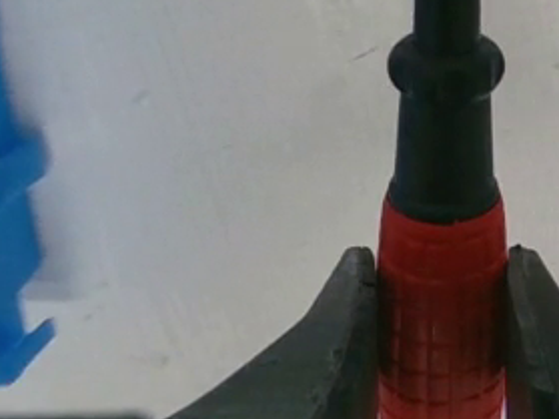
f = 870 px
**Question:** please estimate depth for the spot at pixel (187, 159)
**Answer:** 33.5 centimeters

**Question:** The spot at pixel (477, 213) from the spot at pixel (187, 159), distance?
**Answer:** 22.0 centimeters

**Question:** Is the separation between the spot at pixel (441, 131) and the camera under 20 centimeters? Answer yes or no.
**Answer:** yes

